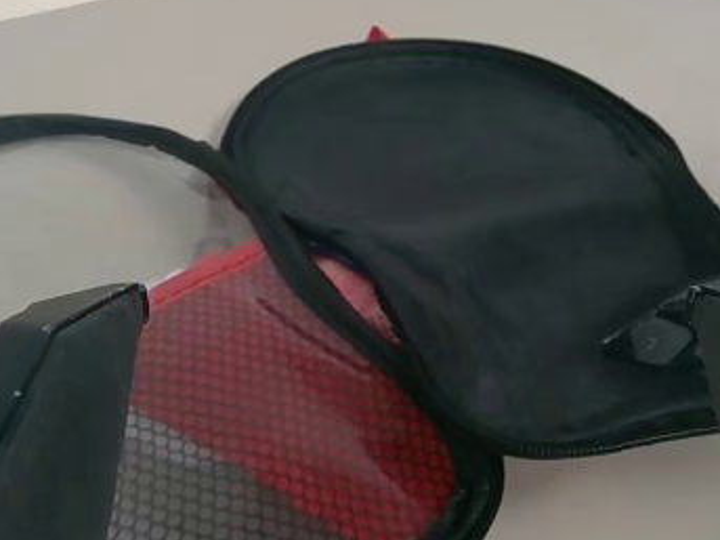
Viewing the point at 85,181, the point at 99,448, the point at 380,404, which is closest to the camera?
the point at 99,448

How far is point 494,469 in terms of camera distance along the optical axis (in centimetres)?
24.8

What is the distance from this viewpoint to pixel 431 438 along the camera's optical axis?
24.8cm

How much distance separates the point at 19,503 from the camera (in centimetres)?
6.7

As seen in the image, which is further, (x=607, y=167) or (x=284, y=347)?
(x=607, y=167)

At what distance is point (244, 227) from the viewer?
32.9cm

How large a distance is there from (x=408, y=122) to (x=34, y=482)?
0.333 metres

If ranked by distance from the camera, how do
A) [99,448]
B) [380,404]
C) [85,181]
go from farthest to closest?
[85,181] > [380,404] > [99,448]

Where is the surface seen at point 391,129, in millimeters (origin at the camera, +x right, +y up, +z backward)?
(15, 65, -381)

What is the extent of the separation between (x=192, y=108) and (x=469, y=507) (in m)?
0.235

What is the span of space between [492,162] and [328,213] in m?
0.090

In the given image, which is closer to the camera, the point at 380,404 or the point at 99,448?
the point at 99,448

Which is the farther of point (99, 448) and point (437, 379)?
point (437, 379)

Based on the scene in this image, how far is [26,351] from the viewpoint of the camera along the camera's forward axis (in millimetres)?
74

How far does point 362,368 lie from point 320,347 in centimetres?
1.5

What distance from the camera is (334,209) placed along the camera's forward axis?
1.079 feet

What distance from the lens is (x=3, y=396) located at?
69mm

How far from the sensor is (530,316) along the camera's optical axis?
285mm

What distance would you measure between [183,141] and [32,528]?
0.959ft

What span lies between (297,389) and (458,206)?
0.121m

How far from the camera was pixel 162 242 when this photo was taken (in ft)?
1.044

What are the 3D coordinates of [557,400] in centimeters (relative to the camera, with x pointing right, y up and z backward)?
(6.2, -4.1, -26.1)

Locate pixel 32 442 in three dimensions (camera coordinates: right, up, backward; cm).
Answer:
(-2.7, -1.4, -6.9)
